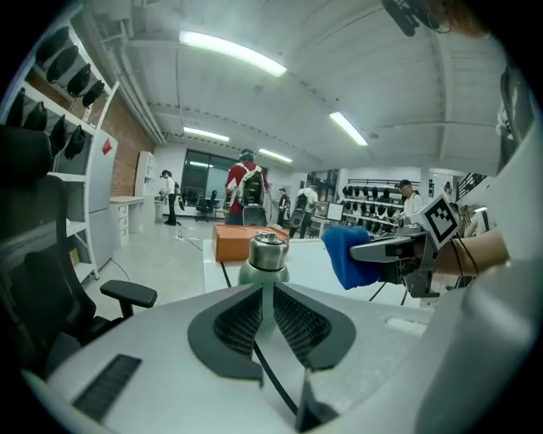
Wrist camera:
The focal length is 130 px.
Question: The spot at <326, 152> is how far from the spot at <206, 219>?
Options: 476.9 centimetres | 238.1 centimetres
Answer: 476.9 centimetres

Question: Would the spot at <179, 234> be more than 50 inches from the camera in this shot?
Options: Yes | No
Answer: Yes

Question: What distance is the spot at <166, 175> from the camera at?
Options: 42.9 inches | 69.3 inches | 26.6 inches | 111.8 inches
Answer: 111.8 inches

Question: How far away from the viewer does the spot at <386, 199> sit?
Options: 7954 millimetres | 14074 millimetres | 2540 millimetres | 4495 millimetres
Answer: 2540 millimetres

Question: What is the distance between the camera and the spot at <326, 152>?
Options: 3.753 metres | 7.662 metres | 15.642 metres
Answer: 3.753 metres

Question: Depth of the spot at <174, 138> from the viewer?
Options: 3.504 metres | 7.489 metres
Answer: 3.504 metres

